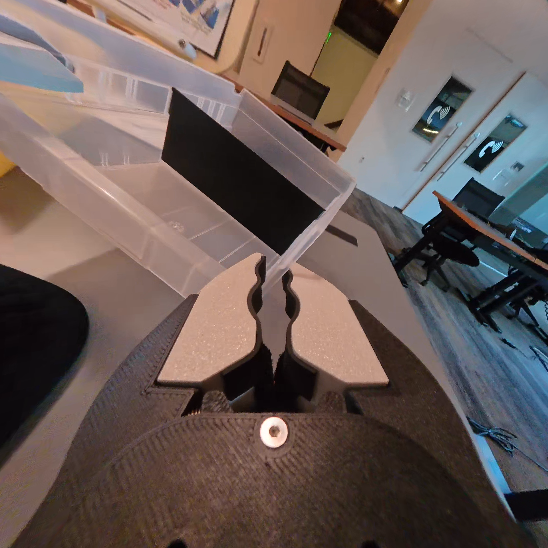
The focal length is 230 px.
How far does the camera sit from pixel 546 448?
1440mm

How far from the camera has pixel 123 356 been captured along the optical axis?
0.555 ft

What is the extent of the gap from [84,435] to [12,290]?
0.539 feet

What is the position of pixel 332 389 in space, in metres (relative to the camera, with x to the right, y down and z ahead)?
(0.016, 0.032, 0.064)

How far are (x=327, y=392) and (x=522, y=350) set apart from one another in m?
3.479

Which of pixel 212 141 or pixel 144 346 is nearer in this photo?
pixel 144 346

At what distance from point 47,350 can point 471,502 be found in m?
0.196

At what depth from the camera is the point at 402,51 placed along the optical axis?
3.324 metres

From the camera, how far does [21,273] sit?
163 millimetres

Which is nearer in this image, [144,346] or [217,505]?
[217,505]

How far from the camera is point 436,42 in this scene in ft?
10.552

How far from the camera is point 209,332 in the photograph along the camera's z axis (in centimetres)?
7.9

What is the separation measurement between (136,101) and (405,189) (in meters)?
5.124

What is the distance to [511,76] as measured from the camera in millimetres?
3299

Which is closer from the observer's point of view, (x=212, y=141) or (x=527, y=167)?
(x=212, y=141)

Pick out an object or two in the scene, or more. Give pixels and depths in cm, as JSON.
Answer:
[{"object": "dark mat", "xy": [35, 341], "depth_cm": 13.8}]

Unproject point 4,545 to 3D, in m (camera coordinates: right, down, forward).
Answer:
(-0.117, 0.117, 0.099)

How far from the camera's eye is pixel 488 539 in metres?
0.037
